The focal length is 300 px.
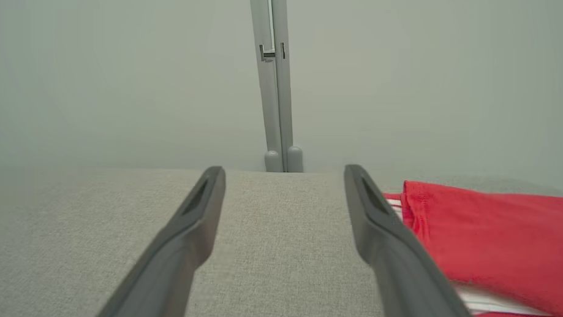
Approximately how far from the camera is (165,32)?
643 millimetres

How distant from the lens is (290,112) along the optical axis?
0.722 meters

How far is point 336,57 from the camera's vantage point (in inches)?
25.54

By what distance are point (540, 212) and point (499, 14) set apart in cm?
49.9

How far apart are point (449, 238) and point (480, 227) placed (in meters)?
0.030

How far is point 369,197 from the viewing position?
93 mm

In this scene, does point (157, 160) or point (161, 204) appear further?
point (157, 160)

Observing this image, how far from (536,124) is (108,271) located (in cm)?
85.8

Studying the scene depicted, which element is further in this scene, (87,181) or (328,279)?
(87,181)

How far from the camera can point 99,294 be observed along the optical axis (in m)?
0.278

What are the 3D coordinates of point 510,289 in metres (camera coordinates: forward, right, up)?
(0.204, 0.154, -0.088)

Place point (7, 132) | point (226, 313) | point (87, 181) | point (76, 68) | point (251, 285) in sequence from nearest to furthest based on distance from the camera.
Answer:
point (226, 313), point (251, 285), point (87, 181), point (76, 68), point (7, 132)

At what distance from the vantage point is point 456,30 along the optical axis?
599 mm

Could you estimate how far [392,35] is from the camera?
0.616m

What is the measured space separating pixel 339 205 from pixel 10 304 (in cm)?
35.4

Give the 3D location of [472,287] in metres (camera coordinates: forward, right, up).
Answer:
(0.220, 0.137, -0.092)

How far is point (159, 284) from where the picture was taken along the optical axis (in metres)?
0.066

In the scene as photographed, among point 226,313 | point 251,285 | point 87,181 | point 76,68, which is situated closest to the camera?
point 226,313

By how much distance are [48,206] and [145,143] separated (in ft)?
1.306

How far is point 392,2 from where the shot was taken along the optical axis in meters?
0.587

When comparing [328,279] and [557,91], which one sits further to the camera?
[557,91]

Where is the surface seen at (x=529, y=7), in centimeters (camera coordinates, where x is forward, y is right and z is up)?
(56.5, 47.8, 29.0)

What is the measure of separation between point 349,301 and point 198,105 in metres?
0.583
